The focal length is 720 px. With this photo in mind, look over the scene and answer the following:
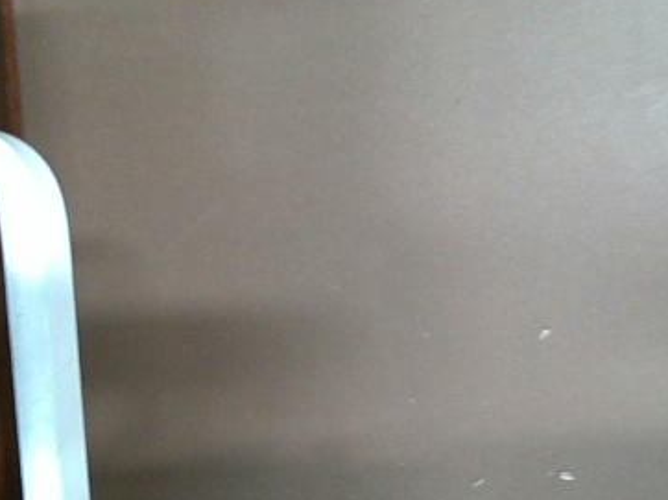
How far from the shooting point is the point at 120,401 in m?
0.283

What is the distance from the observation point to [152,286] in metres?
0.279

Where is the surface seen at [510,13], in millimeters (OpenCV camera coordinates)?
(63, -85, 261)

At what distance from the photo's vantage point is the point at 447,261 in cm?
26.7

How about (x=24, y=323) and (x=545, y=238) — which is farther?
(x=545, y=238)

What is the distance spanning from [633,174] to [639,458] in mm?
105

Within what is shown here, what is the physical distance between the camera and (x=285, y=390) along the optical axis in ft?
0.904

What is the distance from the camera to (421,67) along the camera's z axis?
0.869 feet

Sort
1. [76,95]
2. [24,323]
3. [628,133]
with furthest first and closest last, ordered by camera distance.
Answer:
[76,95], [628,133], [24,323]

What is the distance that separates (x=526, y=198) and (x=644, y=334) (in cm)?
6.6

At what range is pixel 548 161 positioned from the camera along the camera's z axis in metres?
0.262

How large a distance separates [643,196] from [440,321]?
0.085 meters

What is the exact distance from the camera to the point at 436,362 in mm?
269

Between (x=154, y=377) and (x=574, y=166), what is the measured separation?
179 millimetres

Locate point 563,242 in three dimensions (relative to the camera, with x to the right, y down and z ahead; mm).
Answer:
(84, -2, 262)

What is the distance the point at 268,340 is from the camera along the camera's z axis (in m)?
0.275

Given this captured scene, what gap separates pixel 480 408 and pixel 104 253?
6.21 inches

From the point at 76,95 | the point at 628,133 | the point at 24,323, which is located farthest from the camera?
the point at 76,95

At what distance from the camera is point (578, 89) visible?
26.0cm

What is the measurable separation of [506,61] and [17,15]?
18.8 cm

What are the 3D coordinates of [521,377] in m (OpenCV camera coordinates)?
(0.070, 0.048, 0.266)

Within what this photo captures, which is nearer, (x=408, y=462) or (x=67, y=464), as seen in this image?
(x=67, y=464)

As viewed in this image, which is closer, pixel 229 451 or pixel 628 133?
pixel 628 133
